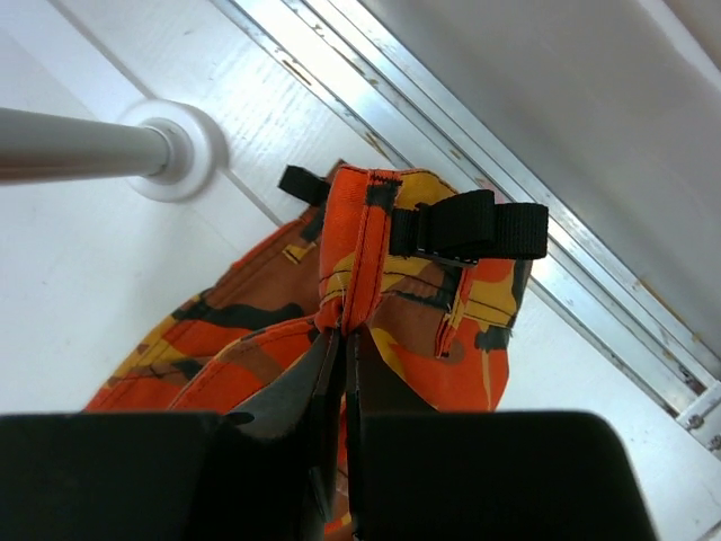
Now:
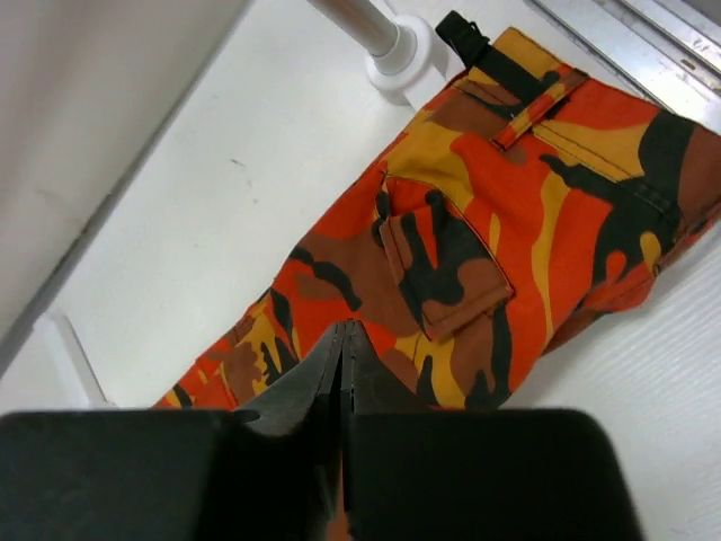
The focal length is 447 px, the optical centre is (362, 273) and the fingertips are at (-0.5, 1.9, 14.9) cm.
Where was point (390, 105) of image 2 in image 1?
[165, 206]
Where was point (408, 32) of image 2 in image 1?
[183, 149]
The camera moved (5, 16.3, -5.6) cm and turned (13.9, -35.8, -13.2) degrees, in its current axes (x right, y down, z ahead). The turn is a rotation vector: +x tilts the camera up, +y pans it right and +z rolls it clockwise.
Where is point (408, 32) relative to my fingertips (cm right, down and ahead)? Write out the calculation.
Match in image 1: (183, 149)
Lens distortion: small
Without the rotation = (183, 149) rotated by (-13.9, 35.8, 13.2) degrees = (492, 262)
Shift in y = 262 − 32 = 230 px
Pixels from centre = 262 − 273 = -11 px
Depth = (focal length × move down − pixels from centre × move ahead) ÷ shift = (447 × 16.3 − (-11) × (-5.6)) ÷ 230 = (7286.1 − 61.6) ÷ 230 = 7224.5 ÷ 230 = 31.4 cm
Right of the camera ≈ 3.2 cm
Down from the camera ≈ -17.2 cm
Offset = (right, down, depth) − fingertips = (3.2, -17.2, 31.4) − (-0.5, 1.9, 14.9) = (3.7, -19.1, 16.5) cm
Would the fingertips close on that exact spot? no
